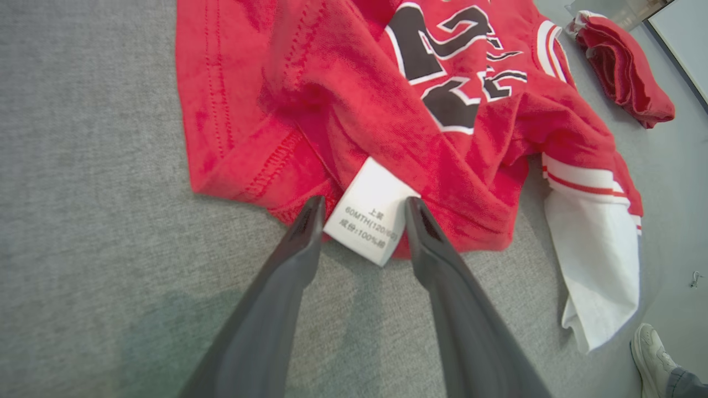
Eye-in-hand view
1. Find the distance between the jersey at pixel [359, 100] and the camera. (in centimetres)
~9.9 centimetres.
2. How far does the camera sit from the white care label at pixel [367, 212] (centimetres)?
~10.3 centimetres.
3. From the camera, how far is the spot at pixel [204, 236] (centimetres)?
~9.7 centimetres.
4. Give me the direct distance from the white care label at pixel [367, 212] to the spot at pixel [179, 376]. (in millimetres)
~82 millimetres.
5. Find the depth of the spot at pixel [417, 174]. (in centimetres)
~10.8 centimetres.
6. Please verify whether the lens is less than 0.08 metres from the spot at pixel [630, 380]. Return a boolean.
False
